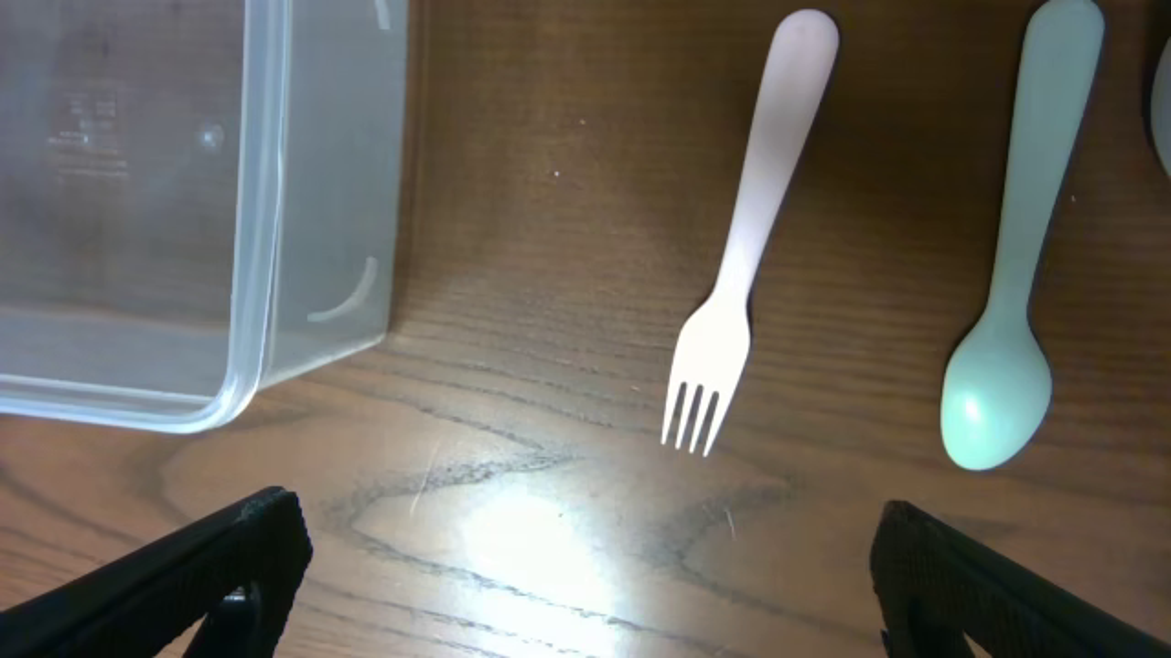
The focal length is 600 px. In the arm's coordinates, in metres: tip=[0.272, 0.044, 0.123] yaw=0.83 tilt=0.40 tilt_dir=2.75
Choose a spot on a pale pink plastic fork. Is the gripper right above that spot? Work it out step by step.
Pale pink plastic fork: at (714, 344)
Going straight down, the gripper lands at: (633, 398)
Gap right in the picture ≈ 0.029 m
Gap up in the picture ≈ 0.021 m
Picture right, in the arm's axes = (cos(yaw), sin(yaw)) = (cos(0.83), sin(0.83)) = (0.675, 0.738)
Picture up, in the arm's axes = (-sin(yaw), cos(yaw)) = (-0.738, 0.675)
Move = gap right × picture right + gap up × picture up = 0.029 × (0.675, 0.738) + 0.021 × (-0.738, 0.675) = (0.004, 0.036) m
Target = tip + move = (0.272, 0.044) + (0.004, 0.036) = (0.276, 0.080) m
Length of the move = √(0.004² + 0.036²) = 0.036 m
Lined up (within 0.02 m)? 0.036 ≥ 0.02, so no
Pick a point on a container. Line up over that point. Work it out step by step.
Container: at (202, 112)
Going straight down, the gripper lands at: (633, 398)
Gap right in the picture ≈ -0.178 m
Gap up in the picture ≈ 0.114 m
Picture right, in the arm's axes = (cos(yaw), sin(yaw)) = (cos(0.83), sin(0.83)) = (0.675, 0.738)
Picture up, in the arm's axes = (-sin(yaw), cos(yaw)) = (-0.738, 0.675)
Move = gap right × picture right + gap up × picture up = -0.178 × (0.675, 0.738) + 0.114 × (-0.738, 0.675) = (-0.204, -0.054) m
Target = tip + move = (0.272, 0.044) + (-0.204, -0.054) = (0.068, -0.010) m
Length of the move = √((-0.204)² + (-0.054)²) = 0.211 m
Lined up to begin with (within 0.02 m)? 0.211 ≥ 0.02, so no
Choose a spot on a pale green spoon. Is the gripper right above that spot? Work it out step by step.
Pale green spoon: at (998, 381)
Going straight down, the gripper lands at: (633, 398)
Gap right in the picture ≈ 0.124 m
Gap up in the picture ≈ 0.011 m
Picture right, in the arm's axes = (cos(yaw), sin(yaw)) = (cos(0.83), sin(0.83)) = (0.675, 0.738)
Picture up, in the arm's axes = (-sin(yaw), cos(yaw)) = (-0.738, 0.675)
Move = gap right × picture right + gap up × picture up = 0.124 × (0.675, 0.738) + 0.011 × (-0.738, 0.675) = (0.076, 0.099) m
Target = tip + move = (0.272, 0.044) + (0.076, 0.099) = (0.348, 0.143) m
Length of the move = √(0.076² + 0.099²) = 0.125 m
Lined up (within 0.02 m)? 0.125 ≥ 0.02, so no
